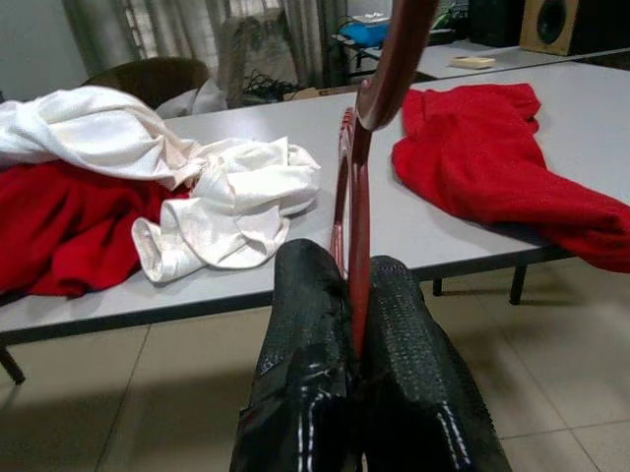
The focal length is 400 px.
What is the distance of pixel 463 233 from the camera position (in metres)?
0.366

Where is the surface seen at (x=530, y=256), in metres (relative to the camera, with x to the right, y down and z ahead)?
(0.182, 0.018, 0.338)

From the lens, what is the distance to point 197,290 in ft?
1.094

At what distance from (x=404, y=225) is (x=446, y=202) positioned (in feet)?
0.180

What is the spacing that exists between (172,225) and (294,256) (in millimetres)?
316

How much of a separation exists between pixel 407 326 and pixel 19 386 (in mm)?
1496

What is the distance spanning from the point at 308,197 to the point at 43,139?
9.56 inches

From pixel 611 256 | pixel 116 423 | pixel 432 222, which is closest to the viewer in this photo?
pixel 611 256

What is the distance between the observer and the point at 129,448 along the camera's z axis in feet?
3.198

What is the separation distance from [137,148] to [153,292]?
6.05 inches

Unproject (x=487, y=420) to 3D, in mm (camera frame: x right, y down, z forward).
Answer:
(25, 27, 58)

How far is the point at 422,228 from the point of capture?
381 millimetres

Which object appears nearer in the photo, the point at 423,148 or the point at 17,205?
the point at 17,205

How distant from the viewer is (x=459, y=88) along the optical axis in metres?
0.740

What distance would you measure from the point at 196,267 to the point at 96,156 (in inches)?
5.46

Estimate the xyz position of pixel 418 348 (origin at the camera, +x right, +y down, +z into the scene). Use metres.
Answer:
(0.016, 0.017, 0.061)

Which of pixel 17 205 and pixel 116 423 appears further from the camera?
pixel 116 423

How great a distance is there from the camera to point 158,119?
46.2cm

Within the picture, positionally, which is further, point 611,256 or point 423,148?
point 423,148

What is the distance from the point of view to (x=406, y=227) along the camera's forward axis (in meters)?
0.387

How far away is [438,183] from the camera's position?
0.427 metres

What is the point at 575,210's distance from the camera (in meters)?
0.307

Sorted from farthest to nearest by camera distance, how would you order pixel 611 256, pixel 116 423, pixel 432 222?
1. pixel 116 423
2. pixel 432 222
3. pixel 611 256
